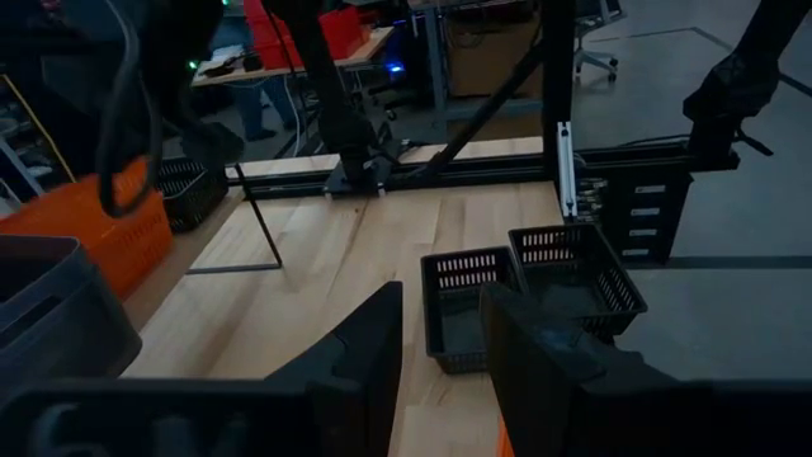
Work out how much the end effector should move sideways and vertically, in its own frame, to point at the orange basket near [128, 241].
left 29.0 centimeters, down 9.2 centimeters

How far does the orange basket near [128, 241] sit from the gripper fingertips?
about 41.4 centimeters

